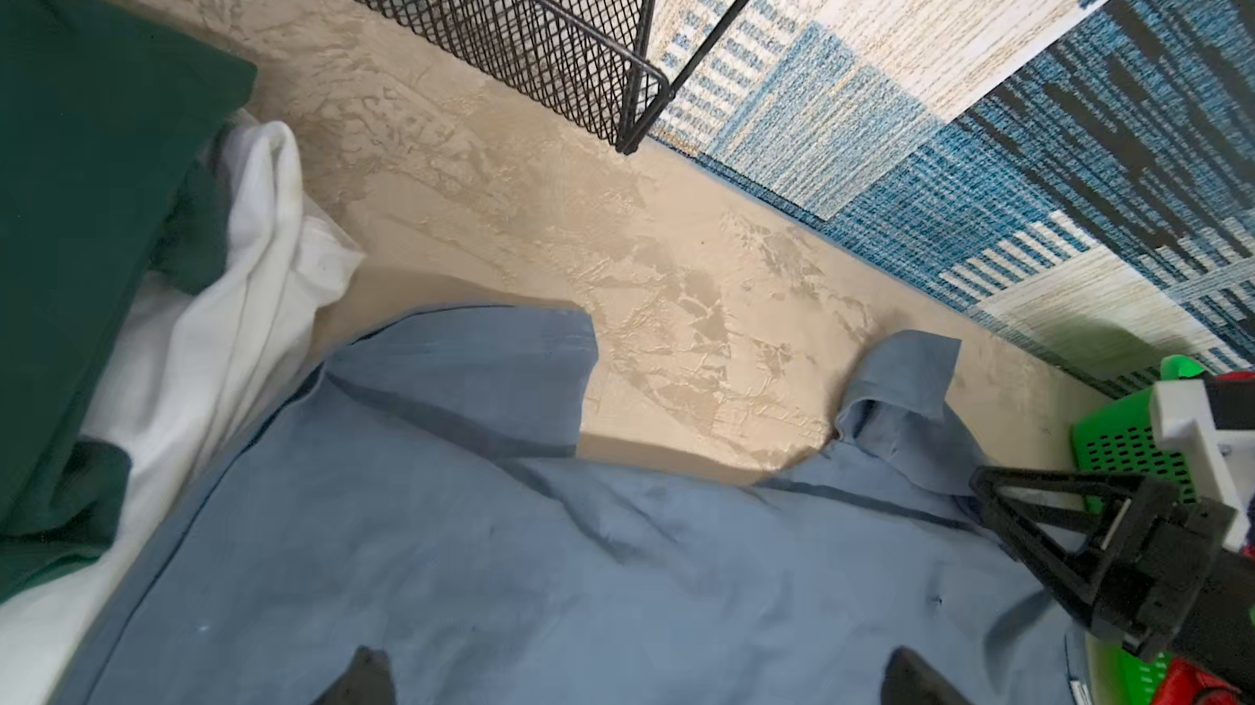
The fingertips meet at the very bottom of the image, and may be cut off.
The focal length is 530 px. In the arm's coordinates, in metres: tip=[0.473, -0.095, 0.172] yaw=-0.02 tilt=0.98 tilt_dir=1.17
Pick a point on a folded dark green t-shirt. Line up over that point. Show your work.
Folded dark green t-shirt: at (30, 196)
Where the gripper would land: (449, 646)
Gap right in the image: about -0.145 m
Gap up in the image: about 0.116 m
Image right, in the arm's axes = (cos(yaw), sin(yaw)) = (cos(-0.02), sin(-0.02)) = (1.000, -0.020)
Image up, in the arm's axes = (-sin(yaw), cos(yaw)) = (0.020, 1.000)
Move = gap right * image right + gap up * image up = -0.145 * (1.000, -0.020) + 0.116 * (0.020, 1.000) = (-0.143, 0.119) m
New position = tip + move = (0.473, -0.095) + (-0.143, 0.119) = (0.330, 0.024) m
Length of the move = sqrt((-0.143)^2 + 0.119^2) = 0.186 m
Already lined up (within 0.02 m)? 0.186 >= 0.02, so no
